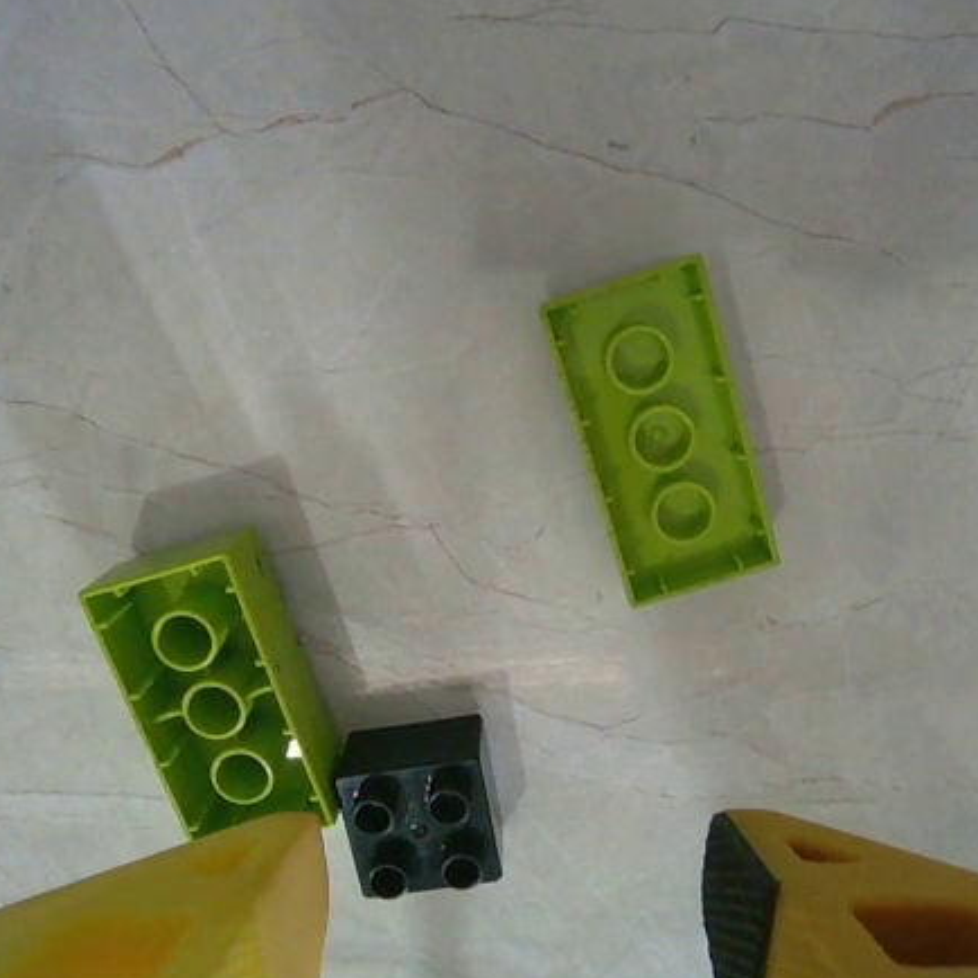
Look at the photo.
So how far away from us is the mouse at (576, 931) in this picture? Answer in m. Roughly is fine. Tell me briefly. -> This image doesn't seem to have a mouse in it.
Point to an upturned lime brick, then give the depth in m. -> (208, 686), 0.18 m
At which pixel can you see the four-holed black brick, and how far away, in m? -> (420, 805), 0.19 m
